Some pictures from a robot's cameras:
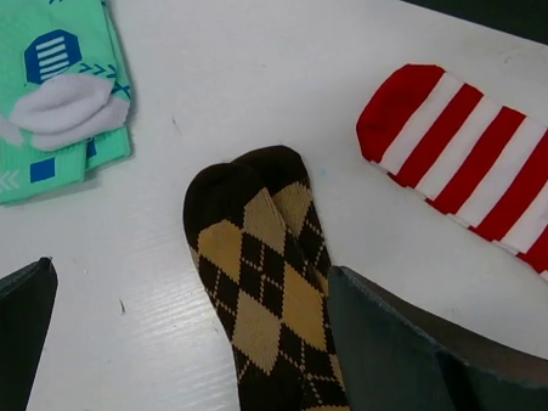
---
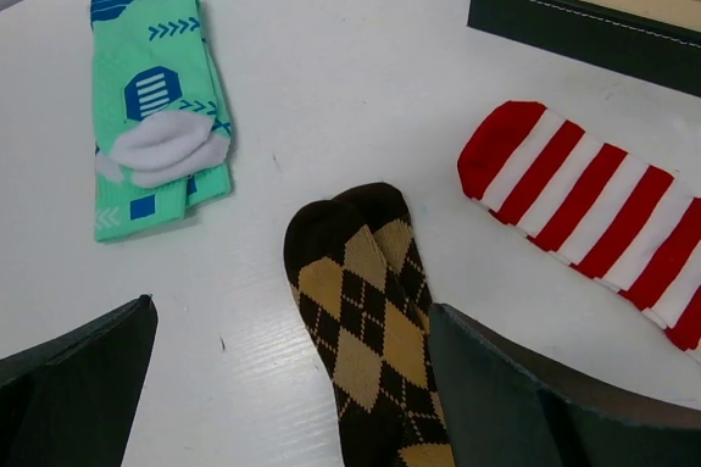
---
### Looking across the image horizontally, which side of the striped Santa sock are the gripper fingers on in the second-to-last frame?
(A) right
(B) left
B

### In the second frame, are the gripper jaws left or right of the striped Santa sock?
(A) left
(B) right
A

